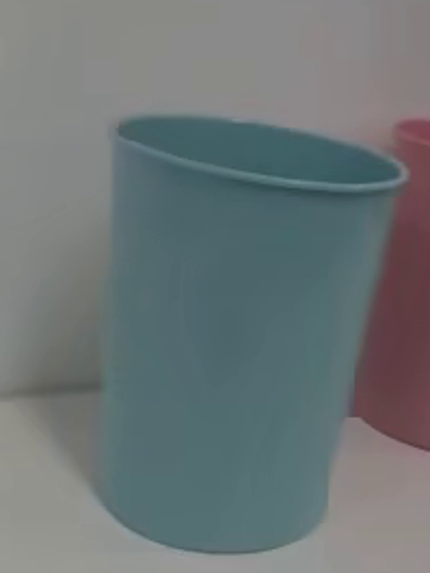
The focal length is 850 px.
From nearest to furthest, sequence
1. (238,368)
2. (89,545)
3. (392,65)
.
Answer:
1. (238,368)
2. (89,545)
3. (392,65)

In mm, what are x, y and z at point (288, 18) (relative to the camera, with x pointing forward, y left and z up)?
(624, -53, 184)

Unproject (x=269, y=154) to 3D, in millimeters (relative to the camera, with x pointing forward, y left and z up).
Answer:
(556, -35, 82)

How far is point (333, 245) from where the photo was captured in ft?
1.394

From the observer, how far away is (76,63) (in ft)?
1.900

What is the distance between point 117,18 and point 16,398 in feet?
0.889

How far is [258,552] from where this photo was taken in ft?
1.592

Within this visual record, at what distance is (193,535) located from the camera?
18.73 inches

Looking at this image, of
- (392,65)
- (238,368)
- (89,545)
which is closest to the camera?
(238,368)

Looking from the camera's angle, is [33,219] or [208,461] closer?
[208,461]

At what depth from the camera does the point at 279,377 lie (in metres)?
0.445

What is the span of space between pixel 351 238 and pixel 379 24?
0.928 feet

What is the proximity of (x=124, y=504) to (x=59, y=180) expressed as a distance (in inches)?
8.96

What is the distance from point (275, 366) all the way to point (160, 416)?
0.228 feet

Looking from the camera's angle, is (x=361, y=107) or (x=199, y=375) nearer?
(x=199, y=375)

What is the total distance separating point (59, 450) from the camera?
0.571m

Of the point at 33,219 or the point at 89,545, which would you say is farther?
the point at 33,219

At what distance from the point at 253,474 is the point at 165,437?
0.053m

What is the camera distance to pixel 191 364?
0.443 metres

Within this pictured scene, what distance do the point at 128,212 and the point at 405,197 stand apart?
242mm

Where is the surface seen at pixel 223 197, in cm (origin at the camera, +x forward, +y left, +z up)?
(40.8, -0.5, 4.0)

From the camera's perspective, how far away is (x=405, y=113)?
68.4cm

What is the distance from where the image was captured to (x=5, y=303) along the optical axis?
0.609 m
